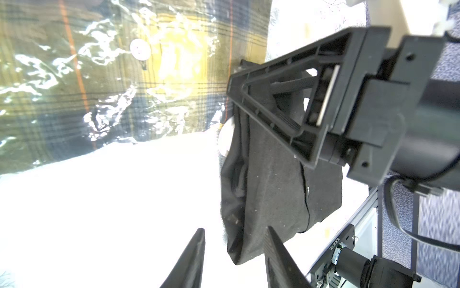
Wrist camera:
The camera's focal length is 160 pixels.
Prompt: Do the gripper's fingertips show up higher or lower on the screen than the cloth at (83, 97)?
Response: Lower

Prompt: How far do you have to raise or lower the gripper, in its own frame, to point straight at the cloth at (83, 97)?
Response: Up by 6.6 cm

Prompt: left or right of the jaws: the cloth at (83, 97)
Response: Left

